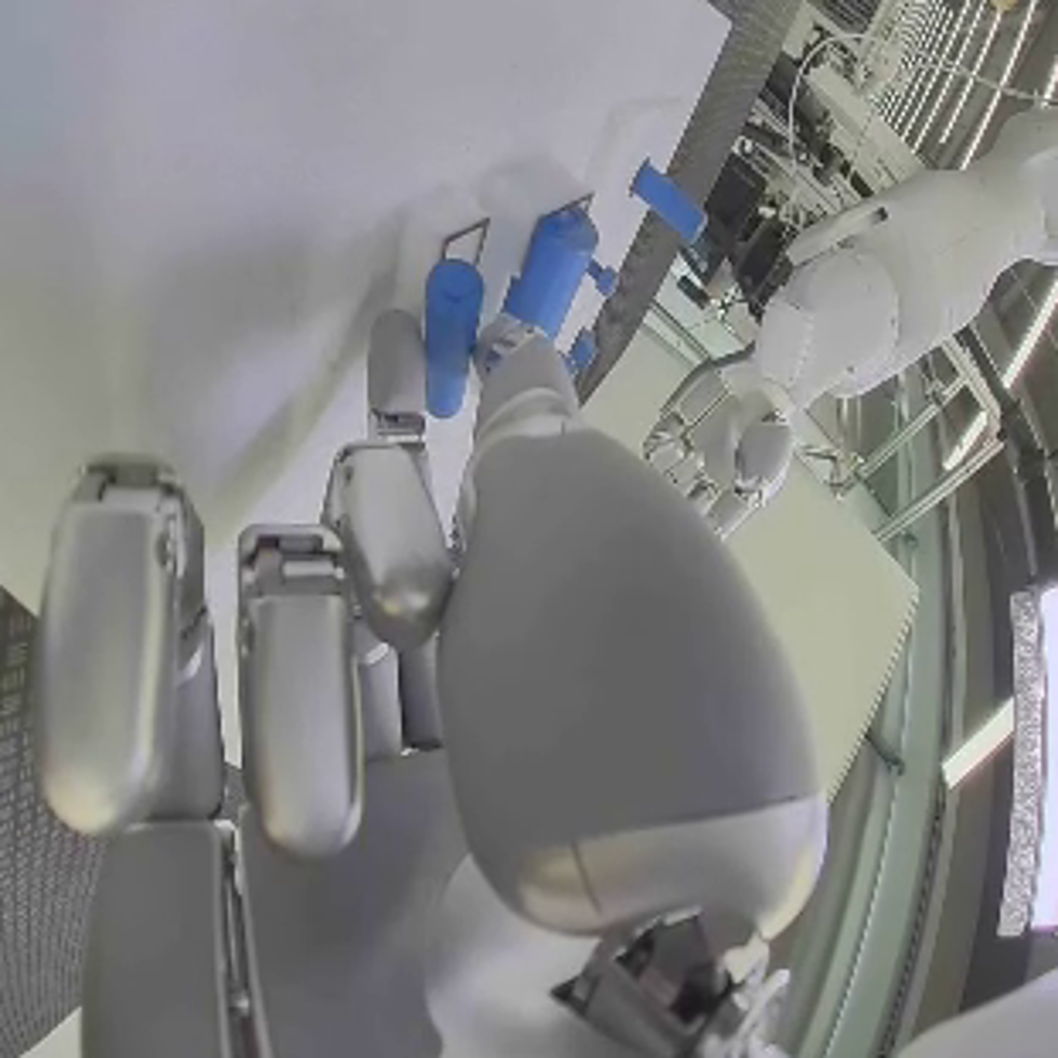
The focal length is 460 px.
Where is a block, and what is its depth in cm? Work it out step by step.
Location: (559, 263)
Edges: (526, 256), (583, 279)
Span in pixels = sqrt((583 - 526)^2 + (279 - 256)^2) = 61 px
Physical span: about 1.9 cm
Depth = focal length * physical span / span in pixels = 460 * 1.9 / 61 = 14.3 cm
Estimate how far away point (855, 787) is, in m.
1.552
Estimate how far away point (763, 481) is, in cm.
31.8
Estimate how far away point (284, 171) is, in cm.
7.4
